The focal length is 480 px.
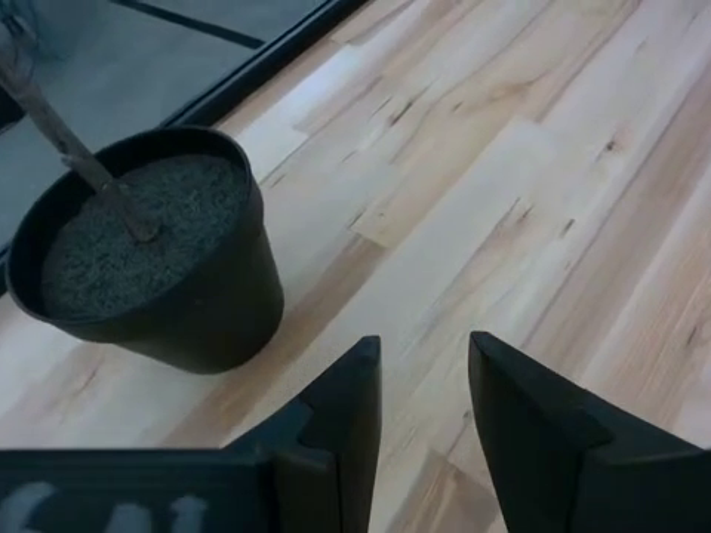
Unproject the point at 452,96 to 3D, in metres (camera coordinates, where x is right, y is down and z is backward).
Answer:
(0.079, -0.138, -0.387)

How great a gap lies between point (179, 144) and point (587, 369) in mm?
248

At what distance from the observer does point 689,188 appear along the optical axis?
0.937 ft

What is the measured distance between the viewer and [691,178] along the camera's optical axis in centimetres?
29.0

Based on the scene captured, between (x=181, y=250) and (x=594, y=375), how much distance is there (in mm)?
212

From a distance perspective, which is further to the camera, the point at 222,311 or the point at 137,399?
the point at 137,399

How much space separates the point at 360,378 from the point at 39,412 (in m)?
0.299

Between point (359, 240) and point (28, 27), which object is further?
point (28, 27)

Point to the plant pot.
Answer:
[144,267]

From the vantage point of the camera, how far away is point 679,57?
1.168ft

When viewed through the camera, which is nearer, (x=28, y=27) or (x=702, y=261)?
(x=702, y=261)

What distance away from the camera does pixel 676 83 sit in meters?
0.340

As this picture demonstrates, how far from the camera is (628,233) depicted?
27.7 centimetres

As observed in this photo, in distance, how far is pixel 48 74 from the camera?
8.002 ft

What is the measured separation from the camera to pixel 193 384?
285 millimetres

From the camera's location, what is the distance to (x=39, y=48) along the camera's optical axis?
8.648ft

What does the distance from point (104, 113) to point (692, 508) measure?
8.015ft

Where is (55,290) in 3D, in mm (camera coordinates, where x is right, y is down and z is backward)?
(-143, 12, -234)
